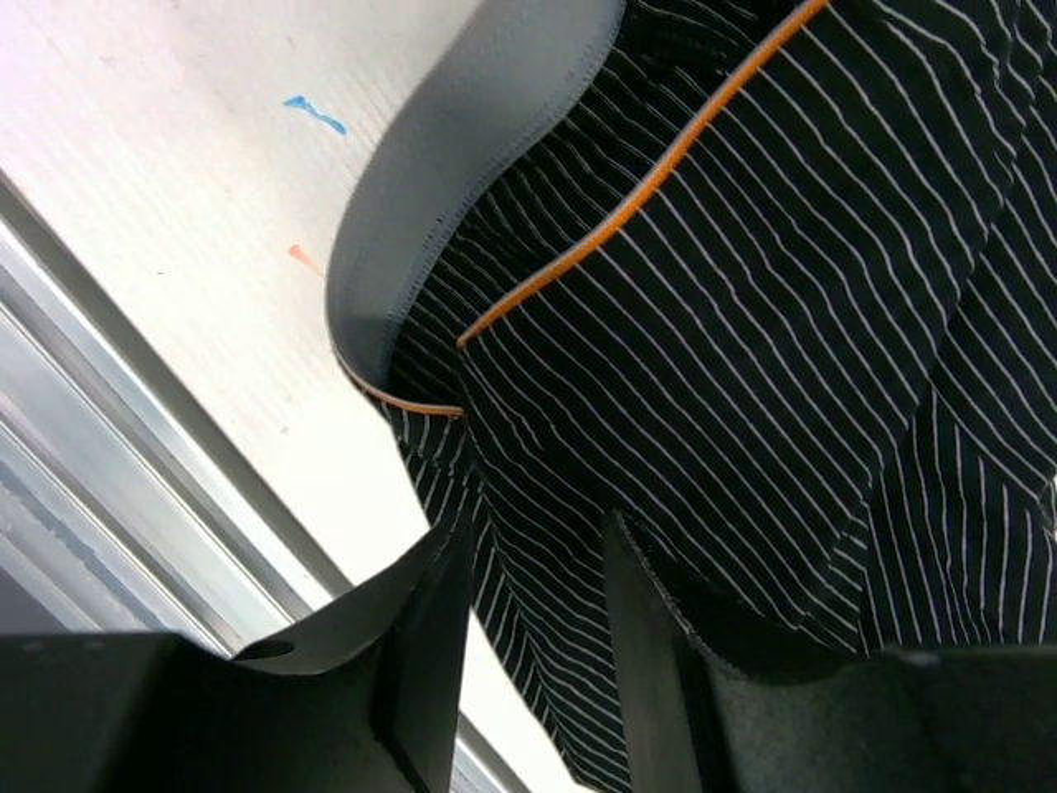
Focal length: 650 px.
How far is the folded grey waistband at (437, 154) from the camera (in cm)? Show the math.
Physical span ≈ 2.8 cm
Opposite edges: (390, 123), (487, 187)
Span in pixels = √((487 − 390)² + (187 − 123)²) = 116 px
Distance = focal length × physical span ÷ span in pixels = 650 × 2.8 ÷ 116 = 15.7 cm
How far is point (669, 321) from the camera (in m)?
0.153
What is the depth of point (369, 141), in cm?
16.6
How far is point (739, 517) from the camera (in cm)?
17.7
